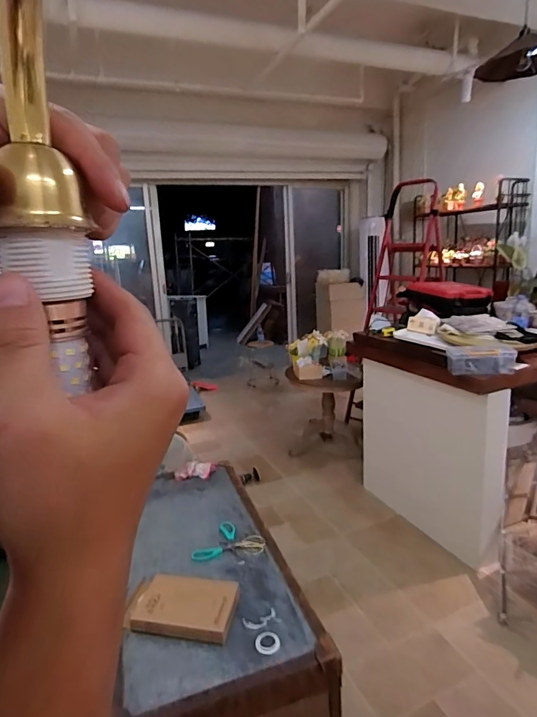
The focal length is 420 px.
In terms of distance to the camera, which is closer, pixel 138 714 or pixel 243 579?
pixel 138 714

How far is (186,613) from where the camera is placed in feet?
3.340

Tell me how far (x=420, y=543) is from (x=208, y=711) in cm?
135.0

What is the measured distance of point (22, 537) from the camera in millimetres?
153

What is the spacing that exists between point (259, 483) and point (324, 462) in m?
0.448

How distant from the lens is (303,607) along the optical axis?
1.089 meters

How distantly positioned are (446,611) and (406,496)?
24.19 inches

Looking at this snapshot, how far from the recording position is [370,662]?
4.837ft

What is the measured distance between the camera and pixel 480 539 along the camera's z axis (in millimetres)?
1853

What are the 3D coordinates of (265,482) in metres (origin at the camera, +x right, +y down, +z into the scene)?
(-0.021, 0.766, 2.655)

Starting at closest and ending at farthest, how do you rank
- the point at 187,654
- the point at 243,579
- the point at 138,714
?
the point at 138,714 → the point at 187,654 → the point at 243,579

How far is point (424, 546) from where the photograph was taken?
6.351 feet

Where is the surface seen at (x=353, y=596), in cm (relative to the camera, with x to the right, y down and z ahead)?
(34.0, 94.9, 174.1)

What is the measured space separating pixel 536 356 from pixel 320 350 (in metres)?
1.297

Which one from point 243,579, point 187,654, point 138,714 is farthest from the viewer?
point 243,579

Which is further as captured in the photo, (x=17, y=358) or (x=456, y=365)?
(x=456, y=365)

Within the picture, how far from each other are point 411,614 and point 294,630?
2.759ft

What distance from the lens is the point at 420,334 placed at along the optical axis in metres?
2.028

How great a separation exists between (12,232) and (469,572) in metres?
2.075

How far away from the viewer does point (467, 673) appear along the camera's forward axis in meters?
1.422

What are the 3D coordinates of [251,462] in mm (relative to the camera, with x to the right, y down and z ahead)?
(-117, 683, 2823)

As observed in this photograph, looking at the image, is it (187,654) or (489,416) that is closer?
(187,654)

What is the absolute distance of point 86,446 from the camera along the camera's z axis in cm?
15.8
